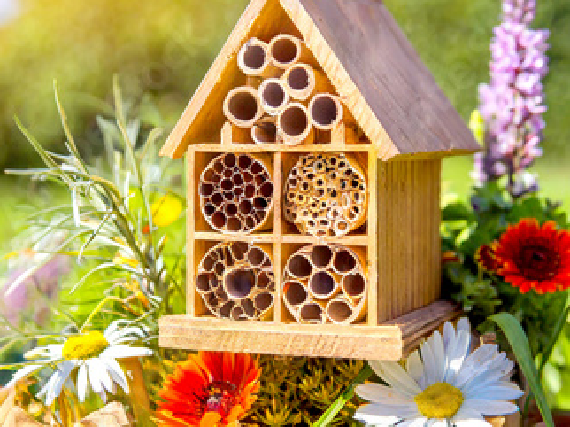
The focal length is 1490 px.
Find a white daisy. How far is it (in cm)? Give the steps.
Position in the image: (85, 362)
Endpoints: (11, 381), (151, 349)
Size in the image = sqrt((151 - 11)**2 + (381 - 349)**2) = 144 px
Actual size ~ 9.5 cm
Depth = focal length * actual size / size in the image = 1490 * 9.5 / 144 = 98.3 cm
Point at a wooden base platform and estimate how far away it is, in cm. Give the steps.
Position in the image: (307, 337)
Endpoints: (161, 337), (459, 312)
Size in the image = sqrt((459 - 161)**2 + (337 - 312)**2) = 299 px
Actual size ~ 18.8 cm
Depth = focal length * actual size / size in the image = 1490 * 18.8 / 299 = 93.7 cm
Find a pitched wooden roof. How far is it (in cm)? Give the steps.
Position in the image: (346, 61)
Endpoints: (225, 43), (477, 142)
Size in the image = sqrt((477 - 225)**2 + (142 - 43)**2) = 271 px
Actual size ~ 17.7 cm
Depth = focal length * actual size / size in the image = 1490 * 17.7 / 271 = 97.3 cm
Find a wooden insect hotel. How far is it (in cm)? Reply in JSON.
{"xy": [315, 181], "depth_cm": 95.8}
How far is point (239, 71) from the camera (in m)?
0.981
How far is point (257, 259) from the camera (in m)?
0.970
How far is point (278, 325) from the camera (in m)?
0.951
